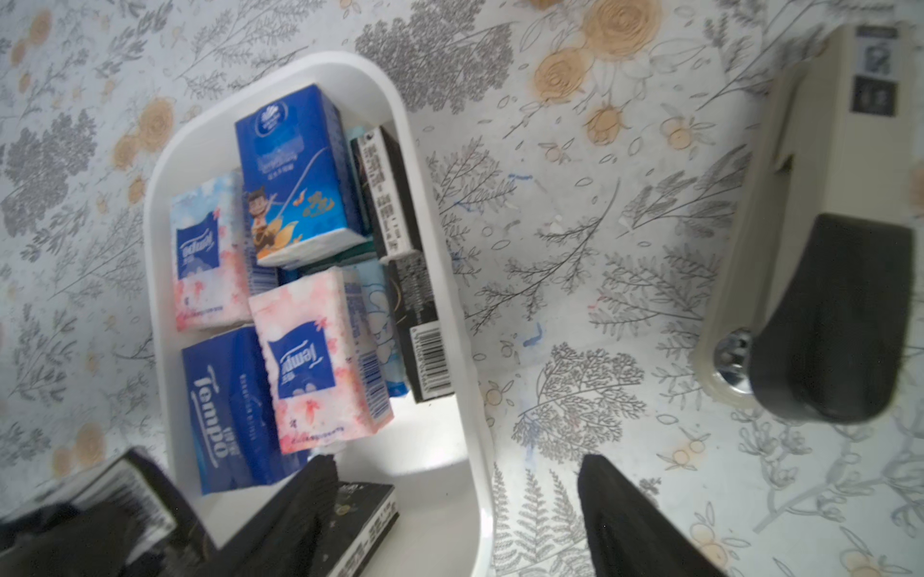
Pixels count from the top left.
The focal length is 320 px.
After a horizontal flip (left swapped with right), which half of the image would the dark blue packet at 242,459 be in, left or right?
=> Right.
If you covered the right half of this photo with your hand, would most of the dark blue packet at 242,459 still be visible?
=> Yes.
